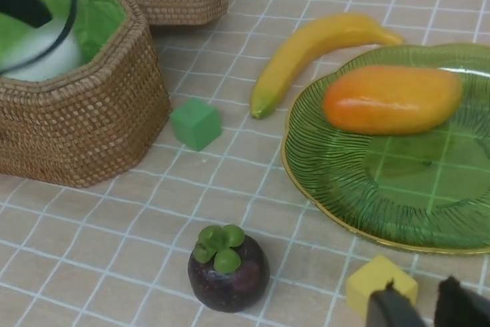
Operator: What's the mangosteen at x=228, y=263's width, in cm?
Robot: Something like 6.2 cm.
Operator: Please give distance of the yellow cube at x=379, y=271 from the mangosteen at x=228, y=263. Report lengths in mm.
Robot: Somewhere around 109 mm.
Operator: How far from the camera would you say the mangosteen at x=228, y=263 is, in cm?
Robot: Close to 44.5 cm.
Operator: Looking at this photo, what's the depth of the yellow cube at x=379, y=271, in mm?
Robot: 437 mm or so.
